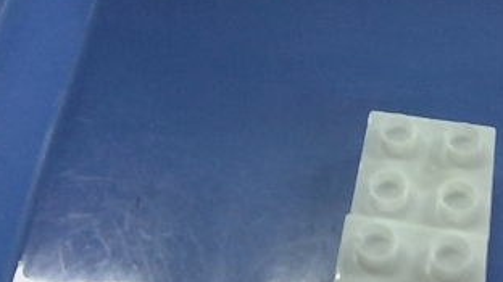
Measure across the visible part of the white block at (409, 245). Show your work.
True size ≈ 3.2 cm
Opposite edges: (343, 236), (486, 256)
Size in pixels = √((486 − 343)² + (256 − 236)²) = 144 px
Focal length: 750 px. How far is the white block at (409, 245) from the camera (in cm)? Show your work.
Depth = focal length × true size ÷ size in pixels = 750 × 3.2 ÷ 144 = 16.7 cm
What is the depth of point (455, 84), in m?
0.223
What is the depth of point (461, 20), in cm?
23.9
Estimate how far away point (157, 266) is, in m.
0.188
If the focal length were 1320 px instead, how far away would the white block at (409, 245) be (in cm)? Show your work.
Depth = focal length × true size ÷ size in pixels = 1320 × 3.2 ÷ 144 = 29.3 cm
